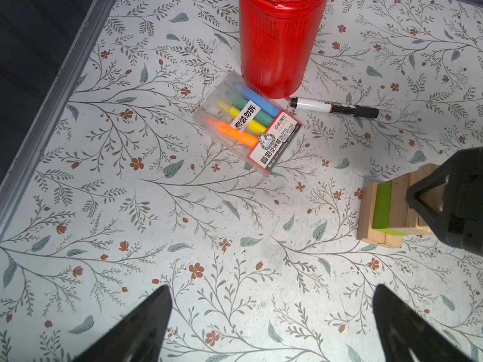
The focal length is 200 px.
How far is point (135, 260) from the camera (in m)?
0.27
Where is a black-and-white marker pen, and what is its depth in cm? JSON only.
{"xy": [300, 103], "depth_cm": 32.3}
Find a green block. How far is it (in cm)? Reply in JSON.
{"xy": [385, 187], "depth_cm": 27.0}
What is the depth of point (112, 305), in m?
0.25
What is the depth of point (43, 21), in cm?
32.4
